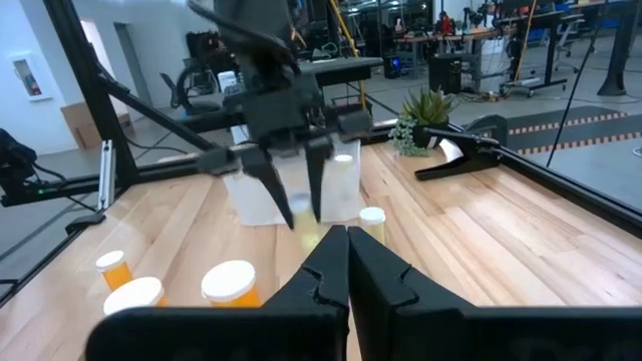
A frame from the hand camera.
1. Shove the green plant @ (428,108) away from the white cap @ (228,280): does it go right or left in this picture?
right
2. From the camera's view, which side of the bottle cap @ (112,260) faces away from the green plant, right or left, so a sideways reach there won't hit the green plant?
left
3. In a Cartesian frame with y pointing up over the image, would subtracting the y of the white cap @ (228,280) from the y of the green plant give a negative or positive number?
positive
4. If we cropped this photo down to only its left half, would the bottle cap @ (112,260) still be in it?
yes
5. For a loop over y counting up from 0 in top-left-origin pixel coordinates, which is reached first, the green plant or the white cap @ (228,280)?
the green plant
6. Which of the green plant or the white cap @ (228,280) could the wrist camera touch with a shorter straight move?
the white cap
